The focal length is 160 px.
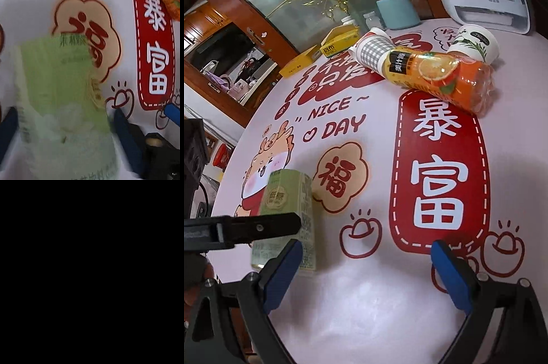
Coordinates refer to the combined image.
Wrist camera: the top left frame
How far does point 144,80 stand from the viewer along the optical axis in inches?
7.90

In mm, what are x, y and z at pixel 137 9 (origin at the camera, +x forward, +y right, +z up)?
(193, 68, 105)

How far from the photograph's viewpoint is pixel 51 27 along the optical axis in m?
0.137

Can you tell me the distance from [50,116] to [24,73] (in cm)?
3.0

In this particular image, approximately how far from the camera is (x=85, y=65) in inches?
3.93

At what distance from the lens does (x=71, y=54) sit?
3.73 inches

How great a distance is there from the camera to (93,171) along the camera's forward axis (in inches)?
3.66

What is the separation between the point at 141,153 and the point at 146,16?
0.189m

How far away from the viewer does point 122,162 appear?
193 millimetres

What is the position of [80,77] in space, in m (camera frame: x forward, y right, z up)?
(0.096, -0.006, 0.007)

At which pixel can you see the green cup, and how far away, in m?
(64, 100), 0.090 m

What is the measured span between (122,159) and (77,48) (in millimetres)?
156

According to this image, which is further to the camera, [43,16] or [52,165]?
[43,16]

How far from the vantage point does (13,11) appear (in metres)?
0.119

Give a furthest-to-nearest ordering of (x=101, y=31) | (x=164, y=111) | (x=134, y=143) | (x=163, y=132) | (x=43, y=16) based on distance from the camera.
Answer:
(x=163, y=132) → (x=164, y=111) → (x=101, y=31) → (x=43, y=16) → (x=134, y=143)

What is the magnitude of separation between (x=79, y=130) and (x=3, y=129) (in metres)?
0.046

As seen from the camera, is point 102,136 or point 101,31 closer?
point 102,136

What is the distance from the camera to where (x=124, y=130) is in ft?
0.317
